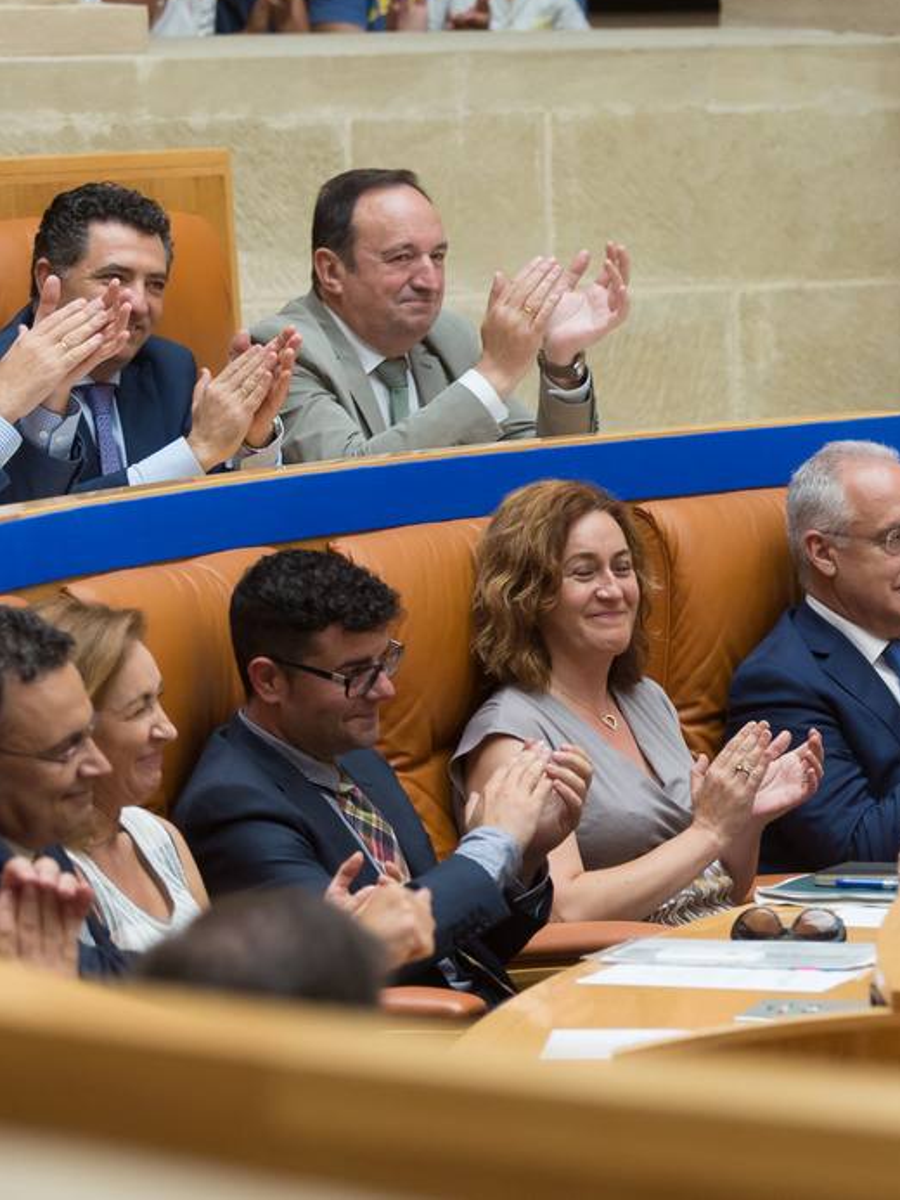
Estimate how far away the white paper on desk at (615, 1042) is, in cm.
653.9
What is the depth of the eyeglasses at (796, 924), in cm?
767.5
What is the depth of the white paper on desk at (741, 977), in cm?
706.5
